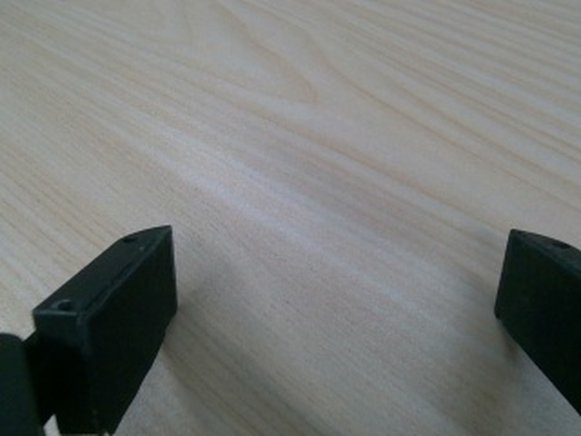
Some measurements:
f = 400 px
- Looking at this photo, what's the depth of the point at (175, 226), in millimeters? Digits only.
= 118
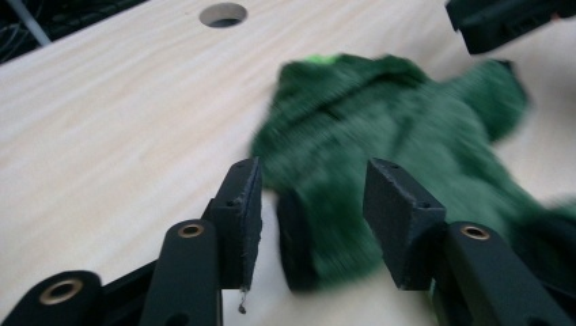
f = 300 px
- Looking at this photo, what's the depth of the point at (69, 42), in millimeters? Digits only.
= 280
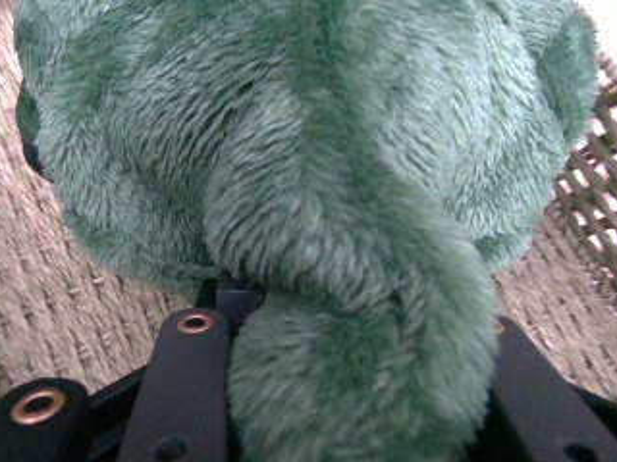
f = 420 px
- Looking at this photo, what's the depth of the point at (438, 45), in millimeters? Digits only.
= 82
